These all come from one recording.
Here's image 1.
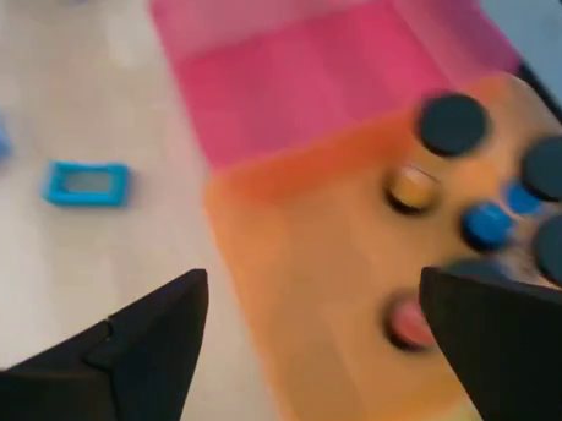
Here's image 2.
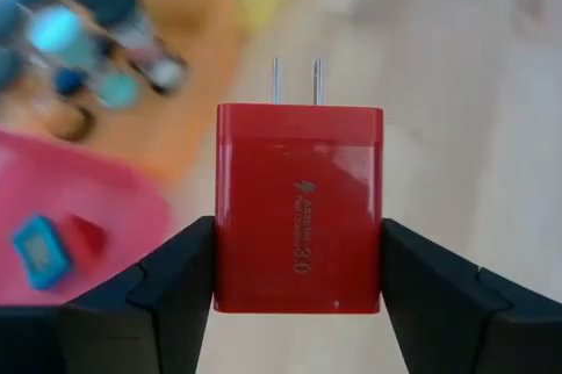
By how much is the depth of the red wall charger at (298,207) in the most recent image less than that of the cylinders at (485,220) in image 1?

199 mm

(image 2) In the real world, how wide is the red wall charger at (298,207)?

43 mm

